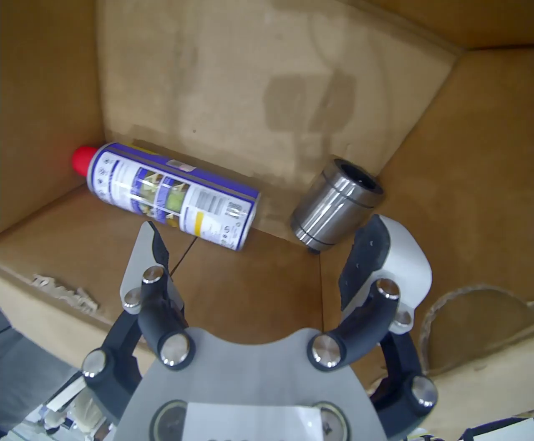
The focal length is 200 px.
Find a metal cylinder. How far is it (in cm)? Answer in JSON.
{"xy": [340, 198], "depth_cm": 15.6}
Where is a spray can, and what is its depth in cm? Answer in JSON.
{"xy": [212, 207], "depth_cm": 17.4}
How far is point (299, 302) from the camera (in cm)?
19.4
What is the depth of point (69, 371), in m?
0.513
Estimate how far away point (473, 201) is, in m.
0.084
